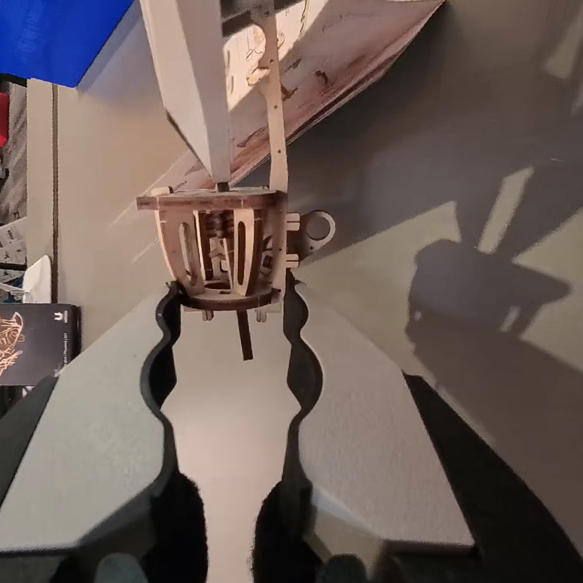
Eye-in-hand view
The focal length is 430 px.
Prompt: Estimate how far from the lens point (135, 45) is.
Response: Approximately 0.411 m.

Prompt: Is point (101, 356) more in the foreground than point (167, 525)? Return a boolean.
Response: false

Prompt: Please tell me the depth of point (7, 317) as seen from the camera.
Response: It's roughly 0.445 m from the lens.

